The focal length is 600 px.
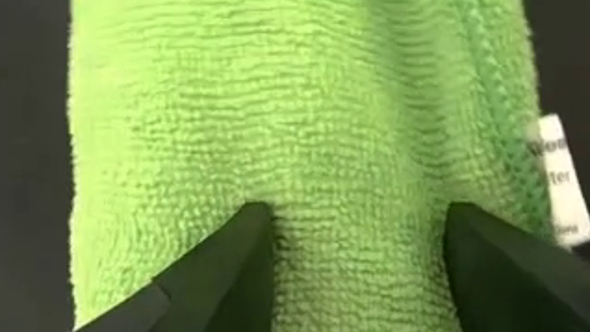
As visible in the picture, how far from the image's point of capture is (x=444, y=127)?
0.11 meters

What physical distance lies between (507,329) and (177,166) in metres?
0.06

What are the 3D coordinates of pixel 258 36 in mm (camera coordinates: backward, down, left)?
(-108, -24, 7)

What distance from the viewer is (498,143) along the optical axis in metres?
0.11

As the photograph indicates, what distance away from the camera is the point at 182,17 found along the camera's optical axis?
11.0 centimetres

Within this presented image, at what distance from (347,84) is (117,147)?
4.3 centimetres

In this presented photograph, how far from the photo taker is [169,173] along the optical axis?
106 mm

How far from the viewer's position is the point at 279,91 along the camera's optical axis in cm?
10.7

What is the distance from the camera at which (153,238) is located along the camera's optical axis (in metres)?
0.10

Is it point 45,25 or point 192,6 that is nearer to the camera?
point 192,6

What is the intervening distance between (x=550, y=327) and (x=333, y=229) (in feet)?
0.13

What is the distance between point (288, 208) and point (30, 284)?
77 mm

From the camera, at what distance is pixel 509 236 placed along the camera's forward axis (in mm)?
88

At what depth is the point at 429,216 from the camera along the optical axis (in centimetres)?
10.5

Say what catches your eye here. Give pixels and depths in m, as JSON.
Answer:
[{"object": "towel", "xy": [288, 76], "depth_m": 0.107}]

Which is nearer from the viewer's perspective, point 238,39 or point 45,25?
point 238,39

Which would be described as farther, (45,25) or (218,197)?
(45,25)

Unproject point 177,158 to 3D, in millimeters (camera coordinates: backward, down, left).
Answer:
(-106, -1, 21)
